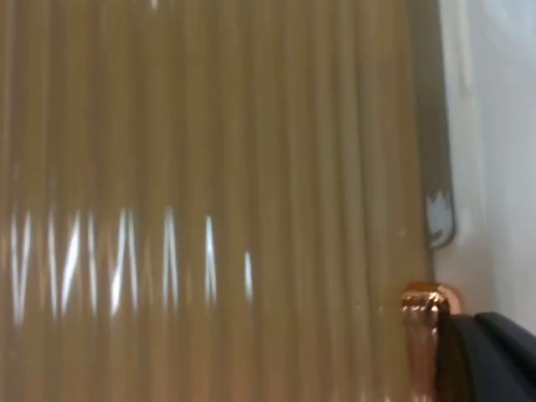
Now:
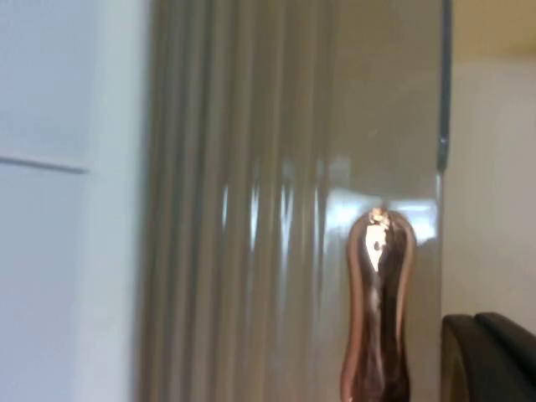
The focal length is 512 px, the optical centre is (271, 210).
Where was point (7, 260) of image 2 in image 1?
out of view
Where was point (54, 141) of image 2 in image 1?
out of view
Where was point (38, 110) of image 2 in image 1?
out of view
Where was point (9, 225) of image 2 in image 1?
out of view
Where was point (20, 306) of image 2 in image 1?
out of view
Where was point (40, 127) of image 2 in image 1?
out of view
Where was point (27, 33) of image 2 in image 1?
out of view
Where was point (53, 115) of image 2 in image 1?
out of view
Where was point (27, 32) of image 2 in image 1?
out of view
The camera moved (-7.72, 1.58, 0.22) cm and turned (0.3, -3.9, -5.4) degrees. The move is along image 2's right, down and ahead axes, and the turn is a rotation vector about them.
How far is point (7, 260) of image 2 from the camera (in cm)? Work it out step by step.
Same point in image 1: out of view, so can't triangulate
Estimated depth: about 36.1 cm
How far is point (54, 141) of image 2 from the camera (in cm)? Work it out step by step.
Same point in image 1: out of view, so can't triangulate
Estimated depth: about 36.1 cm
